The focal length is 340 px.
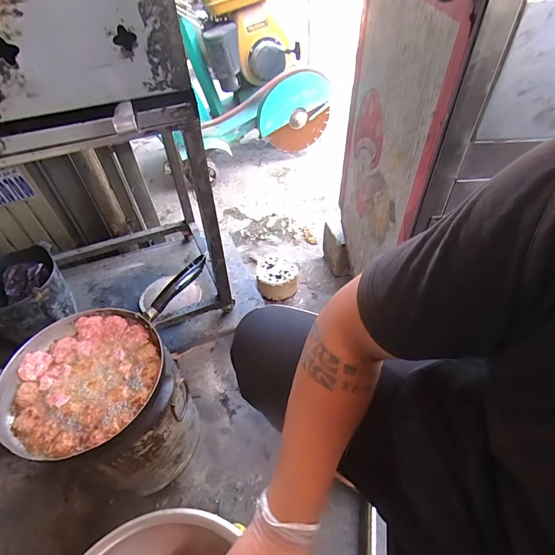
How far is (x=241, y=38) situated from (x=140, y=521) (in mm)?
1857

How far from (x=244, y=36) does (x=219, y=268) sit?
1350 mm

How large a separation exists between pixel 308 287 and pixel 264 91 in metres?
1.028

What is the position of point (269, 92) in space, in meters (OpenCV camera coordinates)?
(-0.041, -0.904, 1.671)

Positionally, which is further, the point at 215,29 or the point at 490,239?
the point at 215,29

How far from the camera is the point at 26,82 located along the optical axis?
0.466 metres

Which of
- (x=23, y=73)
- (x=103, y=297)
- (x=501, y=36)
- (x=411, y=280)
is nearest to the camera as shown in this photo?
(x=411, y=280)

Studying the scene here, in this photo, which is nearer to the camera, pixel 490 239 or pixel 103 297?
pixel 490 239

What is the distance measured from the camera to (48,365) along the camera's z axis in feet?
2.171

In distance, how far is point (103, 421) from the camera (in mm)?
581

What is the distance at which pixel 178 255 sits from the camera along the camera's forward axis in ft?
3.951

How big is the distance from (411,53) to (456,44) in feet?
0.515

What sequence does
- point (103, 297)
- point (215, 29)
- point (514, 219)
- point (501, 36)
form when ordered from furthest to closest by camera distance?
point (215, 29), point (103, 297), point (501, 36), point (514, 219)

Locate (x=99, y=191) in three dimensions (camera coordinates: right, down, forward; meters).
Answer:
(-0.545, -0.265, 1.048)

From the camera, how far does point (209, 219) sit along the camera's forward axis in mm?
736

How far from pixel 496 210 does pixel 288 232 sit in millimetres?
1355

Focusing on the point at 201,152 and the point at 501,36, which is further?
the point at 201,152

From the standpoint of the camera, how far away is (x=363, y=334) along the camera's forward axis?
34.5 cm

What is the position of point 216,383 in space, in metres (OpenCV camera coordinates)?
(-0.177, 0.309, 0.997)

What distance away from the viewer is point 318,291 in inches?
48.59

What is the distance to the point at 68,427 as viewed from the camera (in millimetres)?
580

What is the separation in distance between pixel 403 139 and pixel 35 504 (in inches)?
41.20

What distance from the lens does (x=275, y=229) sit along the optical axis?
1.566 meters
